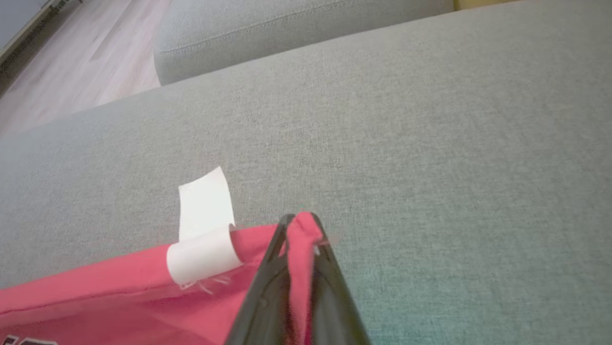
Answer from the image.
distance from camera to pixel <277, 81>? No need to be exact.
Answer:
I'd estimate 0.28 metres.
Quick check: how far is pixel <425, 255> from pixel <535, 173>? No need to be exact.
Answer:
Roughly 0.09 metres in a straight line.
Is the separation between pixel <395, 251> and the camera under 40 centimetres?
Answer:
yes
